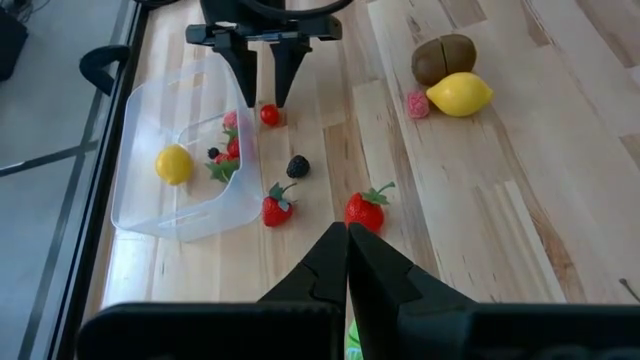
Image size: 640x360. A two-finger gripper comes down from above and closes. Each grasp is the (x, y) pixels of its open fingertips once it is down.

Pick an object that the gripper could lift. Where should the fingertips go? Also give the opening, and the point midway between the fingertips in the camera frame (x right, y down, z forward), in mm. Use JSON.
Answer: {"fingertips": [[365, 177], [371, 248]], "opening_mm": 73, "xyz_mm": [44, 27, 313]}

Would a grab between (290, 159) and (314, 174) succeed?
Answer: Yes

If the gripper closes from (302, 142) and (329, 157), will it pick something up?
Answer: No

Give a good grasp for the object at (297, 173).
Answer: [[285, 163], [313, 177]]

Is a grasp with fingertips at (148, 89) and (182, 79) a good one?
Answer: No

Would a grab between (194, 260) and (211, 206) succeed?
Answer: No

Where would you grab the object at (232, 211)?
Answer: [[165, 253], [181, 202]]

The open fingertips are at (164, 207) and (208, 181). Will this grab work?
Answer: No

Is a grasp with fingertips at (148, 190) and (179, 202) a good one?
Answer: No

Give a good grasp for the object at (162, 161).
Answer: [[169, 199], [191, 140]]

